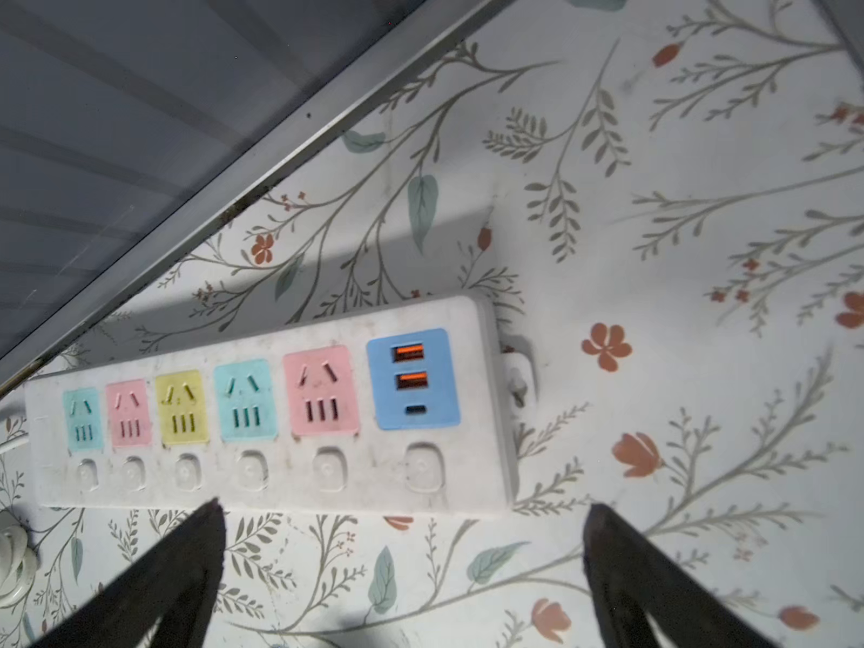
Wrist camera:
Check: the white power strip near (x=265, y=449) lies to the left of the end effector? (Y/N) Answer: Y
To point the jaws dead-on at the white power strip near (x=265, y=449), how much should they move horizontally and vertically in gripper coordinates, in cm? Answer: 6.1 cm left and 3.6 cm down
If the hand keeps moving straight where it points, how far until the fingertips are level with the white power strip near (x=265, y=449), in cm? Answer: 6.0 cm
